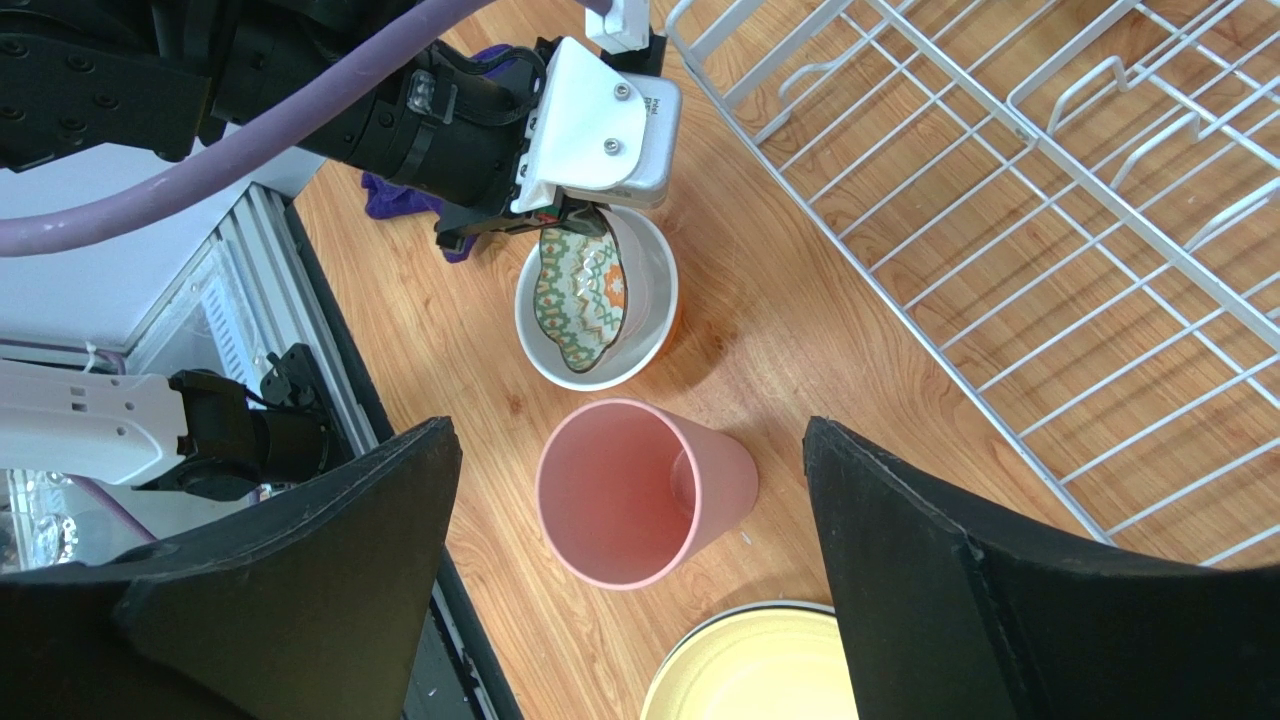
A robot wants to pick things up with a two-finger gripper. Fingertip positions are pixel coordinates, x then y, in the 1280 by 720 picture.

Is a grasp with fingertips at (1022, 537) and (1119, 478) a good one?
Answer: No

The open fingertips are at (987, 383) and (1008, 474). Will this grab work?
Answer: No

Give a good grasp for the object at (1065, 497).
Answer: [[951, 414], [994, 384]]

